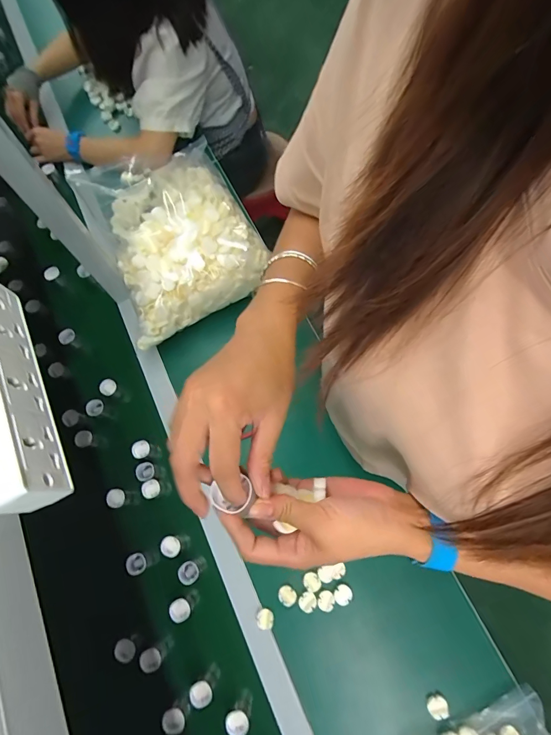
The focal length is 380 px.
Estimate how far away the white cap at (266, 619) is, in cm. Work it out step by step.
Opposite edges: (265, 607), (265, 630)
Actual span ≈ 3.6 cm
Apparent span = 630 − 607 = 23 px
Distance from the camera = focal length × actual span ÷ apparent span = 380 × 3.6 ÷ 23 = 59.5 cm
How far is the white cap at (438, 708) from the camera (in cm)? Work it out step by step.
Opposite edges: (437, 692), (437, 721)
Actual span ≈ 4.1 cm
Apparent span = 721 − 692 = 29 px
Distance from the camera = focal length × actual span ÷ apparent span = 380 × 4.1 ÷ 29 = 53.7 cm
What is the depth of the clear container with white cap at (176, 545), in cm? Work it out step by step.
Opposite edges: (159, 546), (189, 546)
Actual span ≈ 5.2 cm
Apparent span = 189 − 159 = 30 px
Distance from the camera = focal length × actual span ÷ apparent span = 380 × 5.2 ÷ 30 = 65.9 cm
